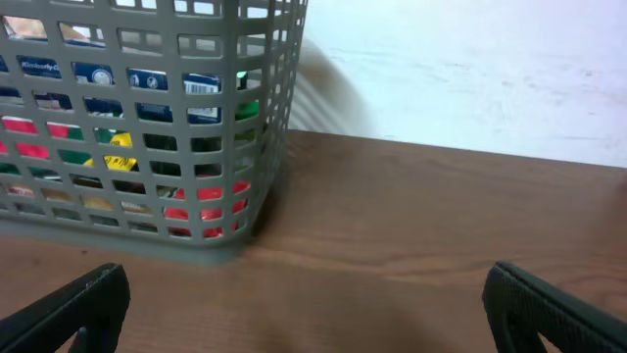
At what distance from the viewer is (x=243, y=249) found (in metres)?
0.338

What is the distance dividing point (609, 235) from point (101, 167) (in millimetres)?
584

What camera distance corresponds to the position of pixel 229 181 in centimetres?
25.6

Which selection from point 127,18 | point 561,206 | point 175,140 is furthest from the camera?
point 561,206

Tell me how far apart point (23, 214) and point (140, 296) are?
0.444 ft

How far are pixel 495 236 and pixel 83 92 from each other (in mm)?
441

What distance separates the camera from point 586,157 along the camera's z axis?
59.8 cm

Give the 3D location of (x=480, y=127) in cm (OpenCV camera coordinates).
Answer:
(31.7, -8.8, 59.1)

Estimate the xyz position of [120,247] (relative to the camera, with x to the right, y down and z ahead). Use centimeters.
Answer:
(-18.8, 7.2, 31.1)

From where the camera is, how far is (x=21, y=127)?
23.7 centimetres

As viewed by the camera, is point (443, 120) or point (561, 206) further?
point (443, 120)

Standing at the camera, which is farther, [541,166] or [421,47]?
[541,166]

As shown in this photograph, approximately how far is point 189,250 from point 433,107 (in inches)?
18.99

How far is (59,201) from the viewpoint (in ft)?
0.898

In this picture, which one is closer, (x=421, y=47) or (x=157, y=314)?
(x=157, y=314)

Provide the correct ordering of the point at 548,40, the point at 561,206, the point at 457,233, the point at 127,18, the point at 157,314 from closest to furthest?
1. the point at 127,18
2. the point at 157,314
3. the point at 457,233
4. the point at 561,206
5. the point at 548,40

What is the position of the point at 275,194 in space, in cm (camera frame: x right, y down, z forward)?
(-4.7, 2.7, 43.2)

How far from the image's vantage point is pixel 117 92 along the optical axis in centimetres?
20.4

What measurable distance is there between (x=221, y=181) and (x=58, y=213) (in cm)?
16.6

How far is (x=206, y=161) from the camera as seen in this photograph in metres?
0.239

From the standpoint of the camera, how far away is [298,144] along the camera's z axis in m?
0.574

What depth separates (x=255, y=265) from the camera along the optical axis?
322 mm

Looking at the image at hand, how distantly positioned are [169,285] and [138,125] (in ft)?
0.509
